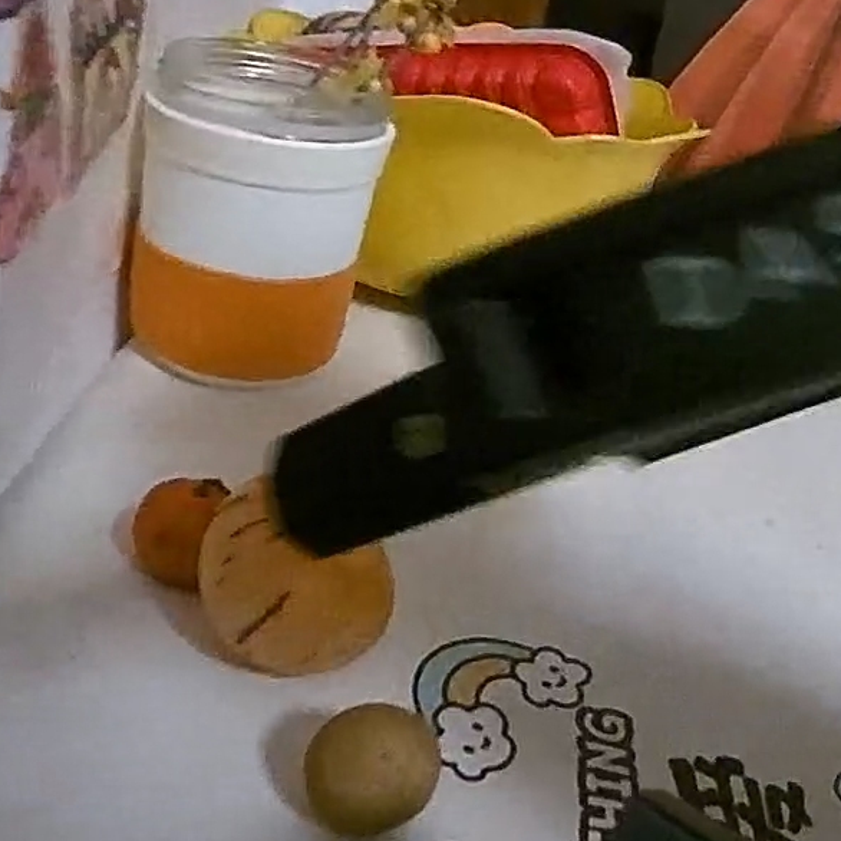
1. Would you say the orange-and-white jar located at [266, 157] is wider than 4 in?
nope
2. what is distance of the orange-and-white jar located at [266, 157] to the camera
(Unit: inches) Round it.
12
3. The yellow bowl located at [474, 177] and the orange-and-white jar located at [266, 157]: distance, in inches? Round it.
4
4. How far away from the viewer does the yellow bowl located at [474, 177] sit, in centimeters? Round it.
38
